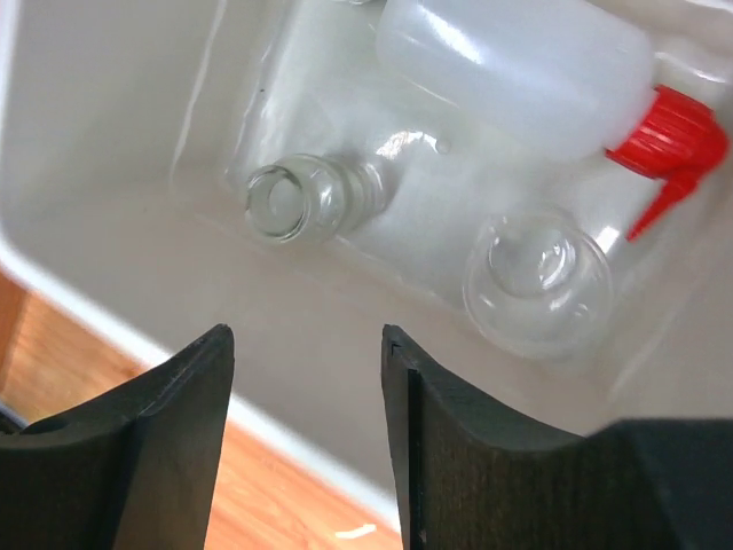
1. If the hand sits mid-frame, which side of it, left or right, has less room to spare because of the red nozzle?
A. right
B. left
A
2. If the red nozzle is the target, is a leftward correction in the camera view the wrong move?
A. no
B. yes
B
